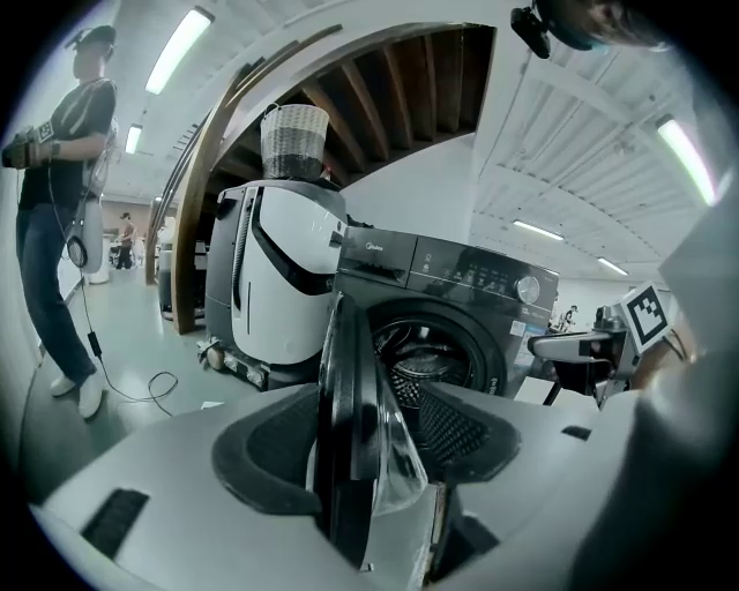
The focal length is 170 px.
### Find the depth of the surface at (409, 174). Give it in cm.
161.0 cm

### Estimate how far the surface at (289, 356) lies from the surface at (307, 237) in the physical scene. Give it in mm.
523 mm

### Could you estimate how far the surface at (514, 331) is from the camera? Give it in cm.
34.2 cm

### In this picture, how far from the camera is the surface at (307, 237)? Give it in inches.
26.4 in

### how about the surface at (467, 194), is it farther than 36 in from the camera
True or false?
True

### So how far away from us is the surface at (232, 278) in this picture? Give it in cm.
65.6 cm

